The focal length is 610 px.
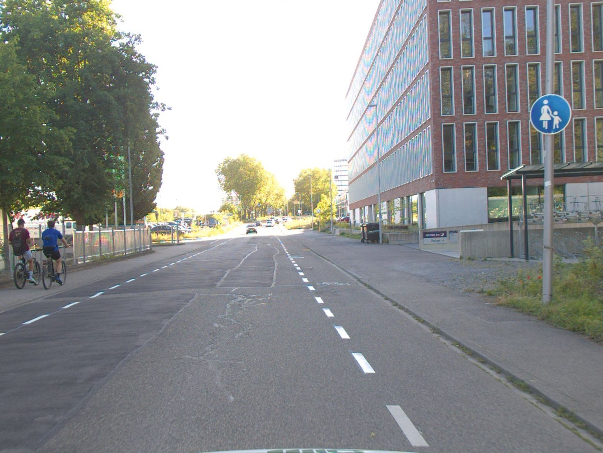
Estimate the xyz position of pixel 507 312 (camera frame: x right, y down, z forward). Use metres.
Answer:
(3.32, 1.32, 9.91)

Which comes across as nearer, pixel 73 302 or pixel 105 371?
pixel 105 371

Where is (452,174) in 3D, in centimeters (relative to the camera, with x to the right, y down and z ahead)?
(947, -310, 3846)

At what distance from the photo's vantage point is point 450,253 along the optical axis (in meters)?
26.7

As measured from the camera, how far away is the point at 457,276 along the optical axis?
16240 mm

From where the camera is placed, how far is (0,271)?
19.0 metres

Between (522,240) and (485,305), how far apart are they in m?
14.1

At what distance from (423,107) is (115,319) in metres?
34.3

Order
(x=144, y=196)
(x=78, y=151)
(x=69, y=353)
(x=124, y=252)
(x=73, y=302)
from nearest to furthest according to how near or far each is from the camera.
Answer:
(x=69, y=353) → (x=73, y=302) → (x=78, y=151) → (x=124, y=252) → (x=144, y=196)

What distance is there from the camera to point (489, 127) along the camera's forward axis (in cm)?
4154

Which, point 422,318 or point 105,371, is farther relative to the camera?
point 422,318

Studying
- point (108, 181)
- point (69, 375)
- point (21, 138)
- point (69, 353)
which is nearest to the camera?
point (69, 375)

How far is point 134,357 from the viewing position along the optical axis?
6.91 metres

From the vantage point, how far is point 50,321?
33.8 ft

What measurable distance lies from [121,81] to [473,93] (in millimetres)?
22348

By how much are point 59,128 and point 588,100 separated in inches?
1234

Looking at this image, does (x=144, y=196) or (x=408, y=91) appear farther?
(x=144, y=196)

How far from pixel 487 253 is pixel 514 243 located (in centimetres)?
114

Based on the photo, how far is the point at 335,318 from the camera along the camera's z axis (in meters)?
9.86

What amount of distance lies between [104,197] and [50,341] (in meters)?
21.2

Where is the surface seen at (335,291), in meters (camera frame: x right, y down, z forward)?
(0.78, 1.41, 13.78)

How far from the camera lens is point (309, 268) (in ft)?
66.5

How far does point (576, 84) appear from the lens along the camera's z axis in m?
43.9
